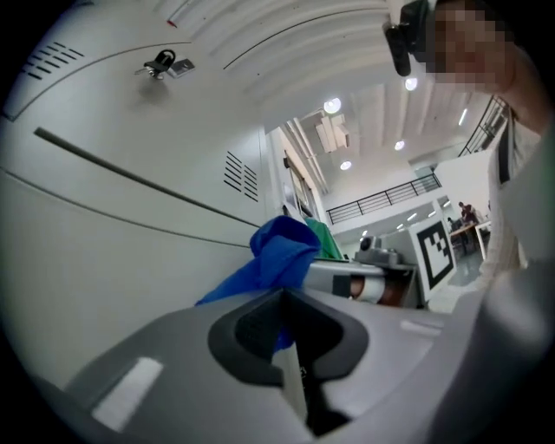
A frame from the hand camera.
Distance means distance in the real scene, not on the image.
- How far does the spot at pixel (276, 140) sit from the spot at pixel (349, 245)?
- Straight line: 5.94 metres.
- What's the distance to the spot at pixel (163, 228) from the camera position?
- Approximately 0.08 metres.
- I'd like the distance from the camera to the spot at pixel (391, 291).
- Looks like 0.08 metres.
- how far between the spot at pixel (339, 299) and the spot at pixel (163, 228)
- About 0.12 metres apart.
